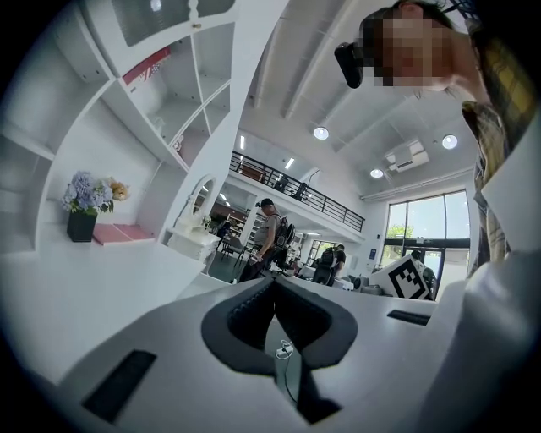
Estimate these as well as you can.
### I need to know which of the surface at (x=367, y=255) and the surface at (x=224, y=152) is farther from the camera.
The surface at (x=367, y=255)

### Find how much deeper the surface at (x=303, y=236) is than the surface at (x=308, y=146) in this image. Give it in m.
Approx. 1.35 m

### In the actual world, the surface at (x=224, y=152) is how far from the surface at (x=256, y=144)? Give it in m.
Approx. 4.15 m

### Give me the direct distance from the surface at (x=305, y=179) to the surface at (x=299, y=119). Give it in m.
Approx. 2.70 m

